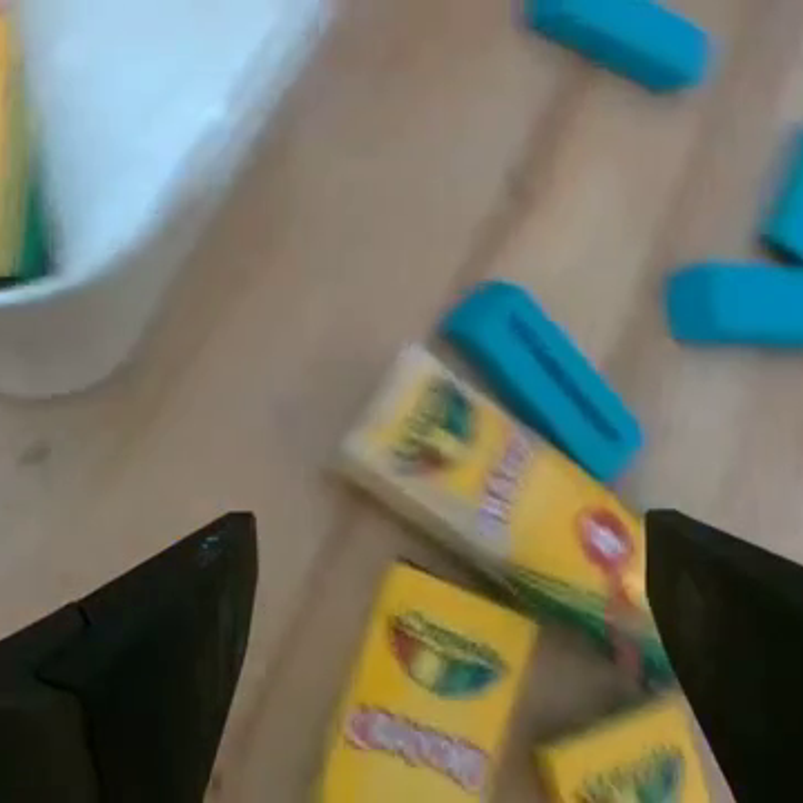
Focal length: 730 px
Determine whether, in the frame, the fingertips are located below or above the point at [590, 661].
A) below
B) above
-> B) above
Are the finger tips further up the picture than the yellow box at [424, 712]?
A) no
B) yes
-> B) yes
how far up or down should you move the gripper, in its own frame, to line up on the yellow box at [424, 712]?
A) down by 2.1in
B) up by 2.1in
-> A) down by 2.1in
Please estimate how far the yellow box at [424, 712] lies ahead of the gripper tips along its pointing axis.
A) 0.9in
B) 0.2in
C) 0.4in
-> A) 0.9in
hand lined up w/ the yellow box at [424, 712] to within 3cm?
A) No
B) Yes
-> A) No
